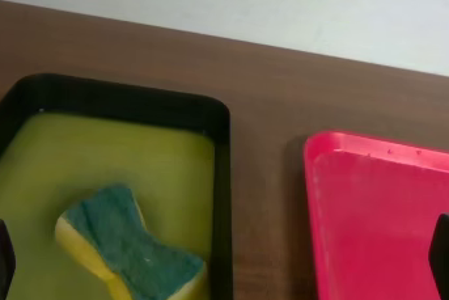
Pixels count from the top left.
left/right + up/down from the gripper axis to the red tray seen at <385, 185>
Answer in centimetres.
To center the red tray seen at <385, 185> on the tool axis, the gripper moves 14.7cm to the right and 17.8cm down.
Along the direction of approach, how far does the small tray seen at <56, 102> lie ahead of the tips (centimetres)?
About 27.5cm along the axis.
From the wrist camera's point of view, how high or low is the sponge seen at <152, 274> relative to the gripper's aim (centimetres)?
Approximately 13.2cm down.
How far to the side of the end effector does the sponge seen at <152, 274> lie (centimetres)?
I'd say 4.2cm to the left.
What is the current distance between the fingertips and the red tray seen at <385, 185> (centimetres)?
Around 33.3cm to the red tray seen at <385, 185>.
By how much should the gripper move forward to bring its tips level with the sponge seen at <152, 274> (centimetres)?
Still 10.3cm.
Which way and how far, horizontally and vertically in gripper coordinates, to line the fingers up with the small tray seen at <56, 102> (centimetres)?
Move the gripper 15.5cm to the left and 11.1cm down.
